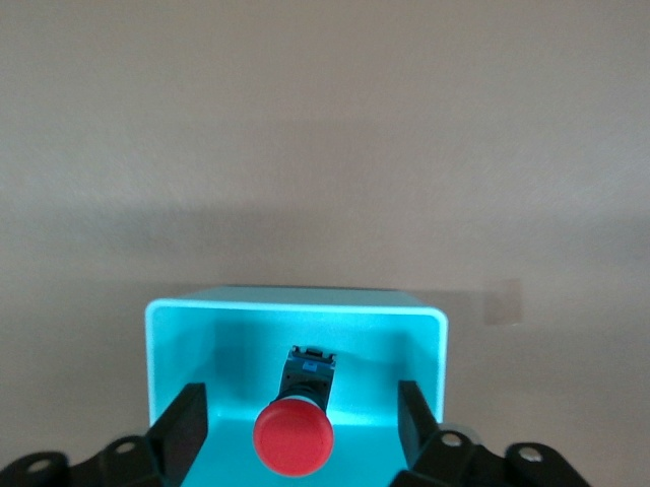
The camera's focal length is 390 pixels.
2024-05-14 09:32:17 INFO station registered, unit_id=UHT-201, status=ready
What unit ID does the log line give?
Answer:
The unit ID in the log is UHT-201.
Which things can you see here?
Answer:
I can see a bright blue open bin, a red push button with a black body inside it, and two black gripper fingers.
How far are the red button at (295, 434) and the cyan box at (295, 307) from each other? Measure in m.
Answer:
0.060 metres.
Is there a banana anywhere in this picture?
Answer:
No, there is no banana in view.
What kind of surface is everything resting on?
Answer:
It's a plain, smooth greyish-beige surface with a slight sheen.
